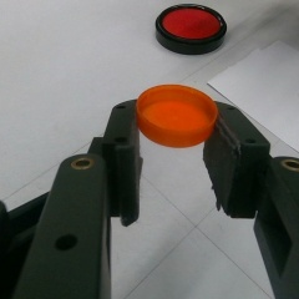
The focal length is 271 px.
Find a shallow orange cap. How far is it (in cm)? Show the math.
Location: (177, 115)
Endpoints: (137, 116), (217, 116)
Size in pixels = 217 - 137 = 80 px
Actual size ≈ 3.1 cm
Distance = focal length × actual size / size in pixels = 271 × 3.1 / 80 = 10.5 cm
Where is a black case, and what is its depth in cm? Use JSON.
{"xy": [190, 24], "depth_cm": 26.0}
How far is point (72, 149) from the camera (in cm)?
18.9
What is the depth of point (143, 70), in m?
0.24
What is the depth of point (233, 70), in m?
0.24
